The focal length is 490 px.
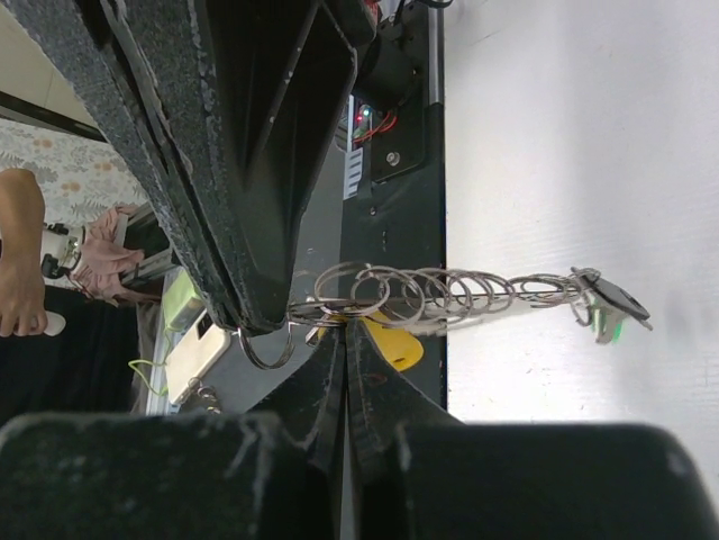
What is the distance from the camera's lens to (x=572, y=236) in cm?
34.6

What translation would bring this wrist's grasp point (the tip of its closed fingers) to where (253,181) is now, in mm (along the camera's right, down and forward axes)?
(-22, -40, -33)

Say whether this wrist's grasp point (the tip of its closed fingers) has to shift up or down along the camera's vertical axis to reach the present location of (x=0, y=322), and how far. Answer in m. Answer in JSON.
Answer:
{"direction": "down", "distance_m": 0.080}

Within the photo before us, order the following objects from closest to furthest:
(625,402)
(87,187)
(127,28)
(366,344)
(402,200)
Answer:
1. (127,28)
2. (366,344)
3. (625,402)
4. (402,200)
5. (87,187)

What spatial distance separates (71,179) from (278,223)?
2569 mm

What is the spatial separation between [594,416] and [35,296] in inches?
39.94

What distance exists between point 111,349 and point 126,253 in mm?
233

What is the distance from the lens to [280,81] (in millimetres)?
115

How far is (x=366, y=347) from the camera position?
11.6cm

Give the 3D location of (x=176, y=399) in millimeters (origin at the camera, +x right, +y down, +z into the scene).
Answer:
(-267, 190, 700)

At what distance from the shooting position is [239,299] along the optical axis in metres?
0.117

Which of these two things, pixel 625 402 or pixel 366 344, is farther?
pixel 625 402

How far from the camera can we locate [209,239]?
0.362 ft

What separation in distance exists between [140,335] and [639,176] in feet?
3.285

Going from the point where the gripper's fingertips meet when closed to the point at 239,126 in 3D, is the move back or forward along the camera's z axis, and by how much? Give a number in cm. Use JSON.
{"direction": "back", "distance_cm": 3.9}

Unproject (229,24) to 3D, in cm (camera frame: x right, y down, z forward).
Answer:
(-2.8, -5.4, 10.6)

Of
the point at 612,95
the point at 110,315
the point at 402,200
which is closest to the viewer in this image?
the point at 612,95

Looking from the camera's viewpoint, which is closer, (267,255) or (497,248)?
(267,255)

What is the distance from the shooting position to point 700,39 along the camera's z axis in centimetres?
31.5

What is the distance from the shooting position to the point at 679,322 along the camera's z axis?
0.288 metres

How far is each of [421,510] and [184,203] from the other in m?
0.092

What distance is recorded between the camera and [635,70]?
1.119ft

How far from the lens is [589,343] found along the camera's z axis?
0.322m

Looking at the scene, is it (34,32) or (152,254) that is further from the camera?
(152,254)

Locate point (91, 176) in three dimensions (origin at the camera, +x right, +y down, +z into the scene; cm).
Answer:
(-130.2, -45.5, 232.1)

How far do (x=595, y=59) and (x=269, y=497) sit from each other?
41.5cm

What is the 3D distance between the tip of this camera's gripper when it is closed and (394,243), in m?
0.324
